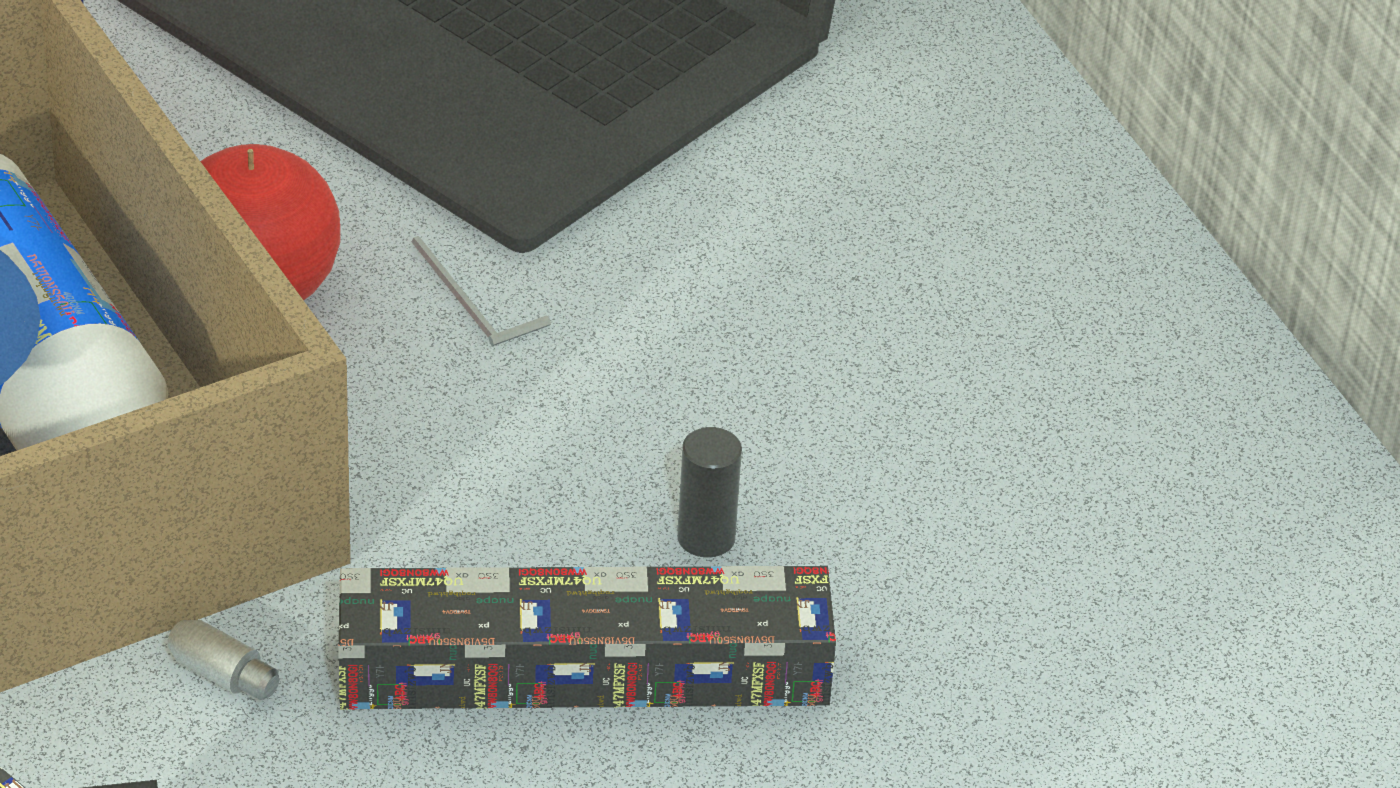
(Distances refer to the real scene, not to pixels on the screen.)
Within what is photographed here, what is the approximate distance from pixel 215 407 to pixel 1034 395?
402 millimetres

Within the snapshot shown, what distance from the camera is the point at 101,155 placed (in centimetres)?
183.0

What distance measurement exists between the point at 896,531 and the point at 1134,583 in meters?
0.11

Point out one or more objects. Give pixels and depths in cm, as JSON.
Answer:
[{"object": "plug", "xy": [222, 659], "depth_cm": 166.9}, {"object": "hex key", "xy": [470, 305], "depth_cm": 185.6}]

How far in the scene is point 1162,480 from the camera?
5.900 feet

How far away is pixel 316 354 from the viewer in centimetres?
165.7

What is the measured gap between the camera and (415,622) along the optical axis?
1.66m

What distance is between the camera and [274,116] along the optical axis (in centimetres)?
195.6

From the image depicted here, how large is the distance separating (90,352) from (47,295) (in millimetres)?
42

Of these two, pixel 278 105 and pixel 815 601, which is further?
pixel 278 105

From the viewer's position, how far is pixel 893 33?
2026 mm

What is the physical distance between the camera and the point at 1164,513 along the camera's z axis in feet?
5.85

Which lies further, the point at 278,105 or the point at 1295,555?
the point at 278,105

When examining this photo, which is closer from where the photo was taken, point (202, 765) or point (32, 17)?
point (202, 765)

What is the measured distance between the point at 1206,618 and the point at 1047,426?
13.2 cm

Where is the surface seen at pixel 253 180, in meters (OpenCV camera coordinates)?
(-0.200, -0.096, 1.808)

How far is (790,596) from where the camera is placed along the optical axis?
1.68 metres

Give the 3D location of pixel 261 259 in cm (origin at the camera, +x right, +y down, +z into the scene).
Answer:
(-18.4, -5.7, 169.8)
